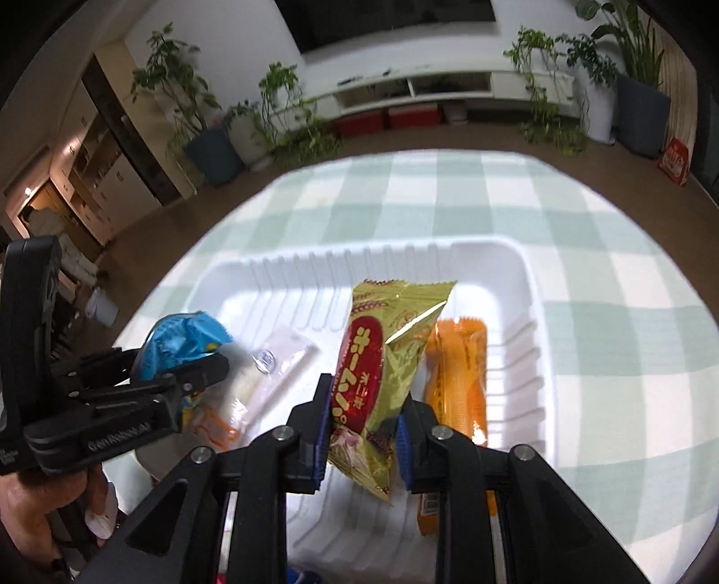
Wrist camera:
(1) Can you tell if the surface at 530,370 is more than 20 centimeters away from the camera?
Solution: Nope
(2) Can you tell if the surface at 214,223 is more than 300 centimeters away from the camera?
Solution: Nope
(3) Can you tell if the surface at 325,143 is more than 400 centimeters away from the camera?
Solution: Nope
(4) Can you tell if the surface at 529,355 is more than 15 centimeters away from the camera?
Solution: Nope
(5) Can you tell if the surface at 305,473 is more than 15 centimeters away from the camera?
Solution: Nope
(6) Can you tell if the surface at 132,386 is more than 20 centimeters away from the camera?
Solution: Nope
